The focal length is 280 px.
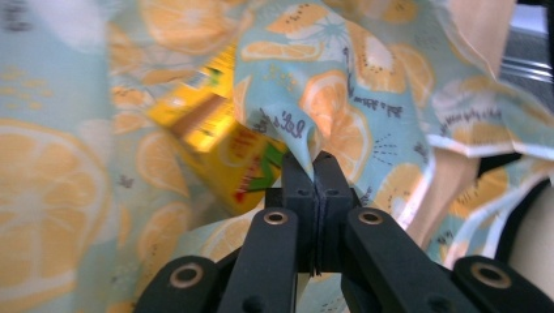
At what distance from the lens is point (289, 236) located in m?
0.07

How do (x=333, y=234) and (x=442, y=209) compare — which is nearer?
(x=333, y=234)

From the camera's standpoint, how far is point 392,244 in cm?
6.1

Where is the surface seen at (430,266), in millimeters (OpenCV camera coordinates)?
(30, 21, 54)

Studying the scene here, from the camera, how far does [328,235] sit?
8.1cm

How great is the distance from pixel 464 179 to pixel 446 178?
14mm

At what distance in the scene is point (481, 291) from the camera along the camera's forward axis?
5.1 cm

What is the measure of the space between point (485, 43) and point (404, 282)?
0.954 ft

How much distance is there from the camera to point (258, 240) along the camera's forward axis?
0.209ft

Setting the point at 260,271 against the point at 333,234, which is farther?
the point at 333,234

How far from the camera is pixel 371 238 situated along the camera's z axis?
0.209 feet

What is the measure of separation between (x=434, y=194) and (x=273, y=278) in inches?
6.99

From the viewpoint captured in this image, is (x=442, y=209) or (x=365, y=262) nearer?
(x=365, y=262)

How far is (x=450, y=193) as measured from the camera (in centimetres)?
19.4

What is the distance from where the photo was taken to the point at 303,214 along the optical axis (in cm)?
7.9

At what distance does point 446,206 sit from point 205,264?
18.5 centimetres

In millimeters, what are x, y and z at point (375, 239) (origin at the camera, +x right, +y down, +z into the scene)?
(22, 19, 63)
